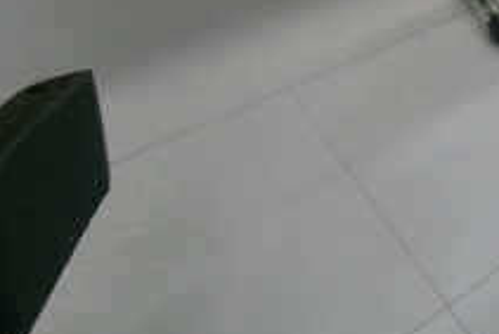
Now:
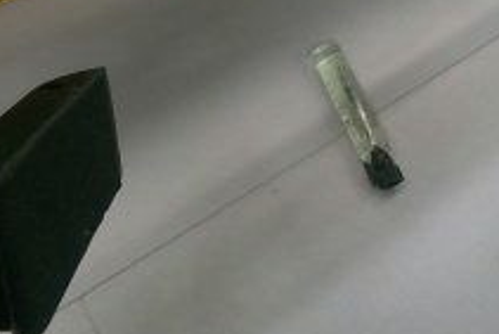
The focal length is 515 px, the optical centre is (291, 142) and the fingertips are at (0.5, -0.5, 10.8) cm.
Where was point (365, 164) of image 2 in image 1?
[487, 23]
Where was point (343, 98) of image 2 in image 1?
out of view
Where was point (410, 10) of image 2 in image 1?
out of view
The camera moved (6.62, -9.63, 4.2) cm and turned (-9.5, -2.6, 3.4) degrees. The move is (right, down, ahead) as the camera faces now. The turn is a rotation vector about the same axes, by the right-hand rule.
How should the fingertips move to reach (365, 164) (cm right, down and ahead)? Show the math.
Same point in image 1: (487, 23)
Lens distortion: small
Without the rotation = (487, 23) rotated by (9.5, 2.6, -3.4) degrees = (516, -88)
Disparity in y = -88 - 164 = -252 px
Pixels from centre = -88 - 142 = -230 px
Depth = (focal length * move down - pixels from centre * move ahead) / disparity = (515 * (-9.63) - (-230) * 4.2) / (-252) = (-4959.45 - (-966)) / (-252) = -3993.45 / (-252) = 15.8 cm
Right of the camera = (x - centre x) * depth / focal length = (365 - 291) * 15.8 / 515 = 2.3 cm
Down from the camera = (y - centre y) * depth / focal length = (164 - 142) * 15.8 / 515 = 0.7 cm
Offset = (right, down, depth) - fingertips = (2.3, 0.7, 15.8) - (0.5, -0.5, 10.8) = (1.8, 1.2, 5.0) cm
Between the fingers? no
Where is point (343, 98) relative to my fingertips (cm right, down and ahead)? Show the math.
Same point in image 1: out of view, so can't triangulate
Estimated depth: about 17.2 cm
Right of the camera = (x - centre x) * depth / focal length = (343 - 291) * 17.2 / 515 = 1.7 cm
Down from the camera = (y - centre y) * depth / focal length = (98 - 142) * 17.2 / 515 = -1.5 cm
Offset = (right, down, depth) - fingertips = (1.7, -1.5, 17.2) - (0.5, -0.5, 10.8) = (1.2, -1.0, 6.4) cm
Between the fingers? no
